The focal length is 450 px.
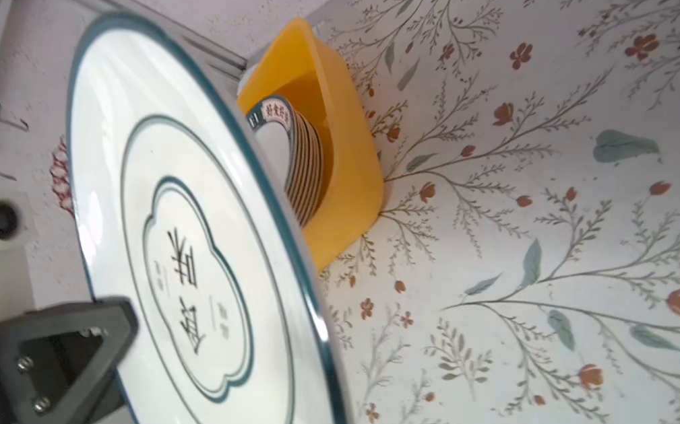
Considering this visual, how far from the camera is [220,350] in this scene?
0.140 meters

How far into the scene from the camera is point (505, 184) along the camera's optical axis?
12.99 inches

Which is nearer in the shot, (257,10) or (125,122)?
(125,122)

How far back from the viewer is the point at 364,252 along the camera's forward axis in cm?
41.7

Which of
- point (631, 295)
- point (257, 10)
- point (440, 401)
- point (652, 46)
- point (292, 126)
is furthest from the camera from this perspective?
point (257, 10)

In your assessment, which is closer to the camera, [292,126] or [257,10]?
[292,126]

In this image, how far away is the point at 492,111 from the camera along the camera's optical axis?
1.163 feet

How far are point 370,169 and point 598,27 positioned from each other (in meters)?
0.170

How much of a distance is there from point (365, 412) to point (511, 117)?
23.5 centimetres

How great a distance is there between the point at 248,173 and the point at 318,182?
37.6 cm

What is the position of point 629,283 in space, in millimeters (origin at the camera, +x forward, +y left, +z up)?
(262, -147, -35)

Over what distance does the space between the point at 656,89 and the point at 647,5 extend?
0.050m

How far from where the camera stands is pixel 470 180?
35.3 cm

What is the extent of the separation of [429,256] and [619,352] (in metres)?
0.134

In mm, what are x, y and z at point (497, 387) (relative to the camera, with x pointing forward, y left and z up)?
(296, -95, -102)

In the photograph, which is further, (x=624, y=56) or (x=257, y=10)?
(x=257, y=10)

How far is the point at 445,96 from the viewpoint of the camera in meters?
0.394

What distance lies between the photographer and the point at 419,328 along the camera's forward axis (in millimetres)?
350

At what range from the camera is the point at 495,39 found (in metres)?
0.371

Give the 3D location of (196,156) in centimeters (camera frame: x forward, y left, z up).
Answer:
(12.0, 4.0, 1.4)

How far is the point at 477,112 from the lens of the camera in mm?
364

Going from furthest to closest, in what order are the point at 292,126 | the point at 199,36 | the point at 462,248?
the point at 199,36 > the point at 292,126 > the point at 462,248
